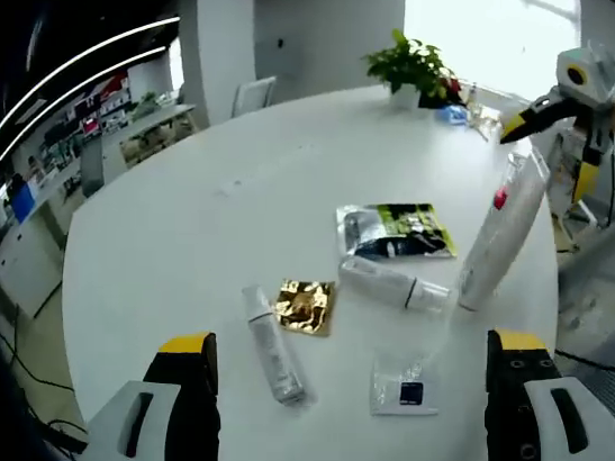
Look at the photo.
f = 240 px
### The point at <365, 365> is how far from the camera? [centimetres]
Maybe 18.9 centimetres.

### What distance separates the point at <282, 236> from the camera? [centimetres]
Approximately 33.3 centimetres.

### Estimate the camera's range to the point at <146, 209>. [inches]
It's about 17.4 inches away.

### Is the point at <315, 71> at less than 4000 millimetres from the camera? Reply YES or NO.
YES

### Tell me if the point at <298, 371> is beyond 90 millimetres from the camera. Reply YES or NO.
YES

